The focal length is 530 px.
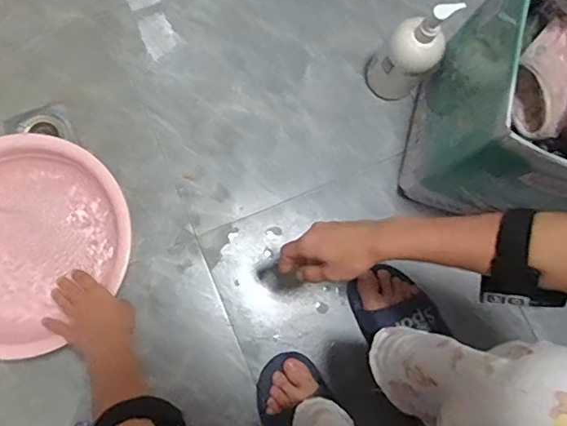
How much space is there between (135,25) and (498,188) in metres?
0.573

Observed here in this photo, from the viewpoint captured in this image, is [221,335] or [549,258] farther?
[221,335]

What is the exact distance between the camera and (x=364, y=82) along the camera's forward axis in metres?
0.842

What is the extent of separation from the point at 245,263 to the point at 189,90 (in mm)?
280

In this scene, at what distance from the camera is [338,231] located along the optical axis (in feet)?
1.839

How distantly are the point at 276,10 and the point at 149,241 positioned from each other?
419 mm

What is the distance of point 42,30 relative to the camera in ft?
2.592

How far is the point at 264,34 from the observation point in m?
0.836

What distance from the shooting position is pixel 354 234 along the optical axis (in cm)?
55.0

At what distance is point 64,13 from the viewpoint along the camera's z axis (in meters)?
0.802

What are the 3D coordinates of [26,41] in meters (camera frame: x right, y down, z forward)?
(-0.405, -0.271, 0.784)

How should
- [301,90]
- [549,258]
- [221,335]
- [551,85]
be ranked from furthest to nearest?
[301,90], [221,335], [551,85], [549,258]

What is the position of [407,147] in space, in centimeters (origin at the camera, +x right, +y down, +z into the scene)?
(17.9, -9.8, 80.6)

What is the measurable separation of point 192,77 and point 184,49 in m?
0.048

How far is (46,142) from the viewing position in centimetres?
66.5

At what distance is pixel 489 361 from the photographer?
1.255ft

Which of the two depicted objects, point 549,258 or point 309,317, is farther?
point 309,317

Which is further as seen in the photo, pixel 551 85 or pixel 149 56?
pixel 149 56

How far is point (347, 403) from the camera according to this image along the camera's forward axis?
2.446 feet

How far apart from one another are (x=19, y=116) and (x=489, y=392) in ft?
2.341

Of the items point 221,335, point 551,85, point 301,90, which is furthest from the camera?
point 301,90

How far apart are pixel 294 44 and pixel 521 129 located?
0.375 meters

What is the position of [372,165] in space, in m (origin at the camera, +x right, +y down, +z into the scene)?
(0.131, -0.073, 0.819)
